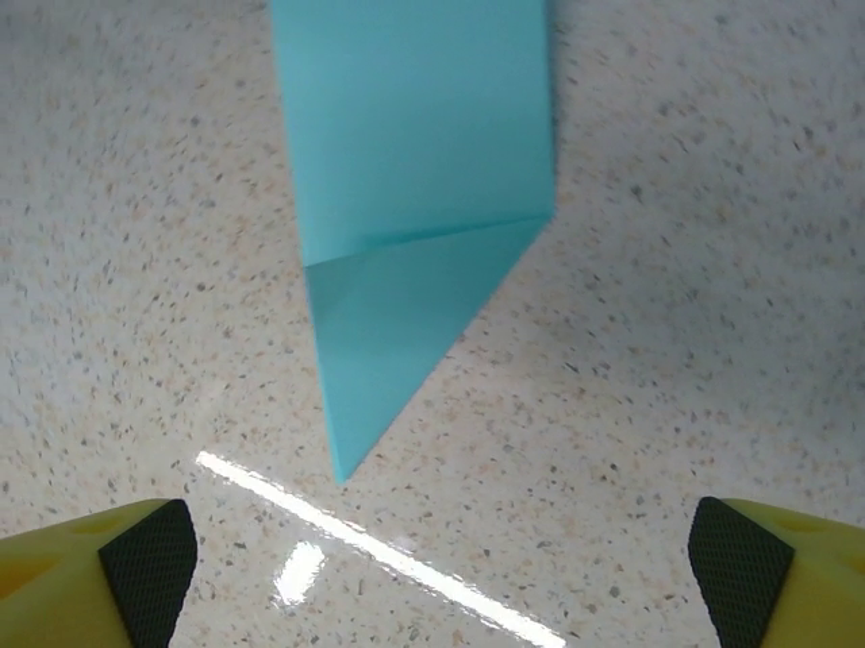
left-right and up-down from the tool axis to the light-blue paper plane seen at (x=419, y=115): 0.8 cm to the left; 5.7 cm up
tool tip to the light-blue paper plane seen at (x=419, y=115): 15.4 cm
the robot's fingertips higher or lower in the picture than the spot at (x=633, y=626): higher
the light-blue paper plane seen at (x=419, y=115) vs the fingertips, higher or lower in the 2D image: higher
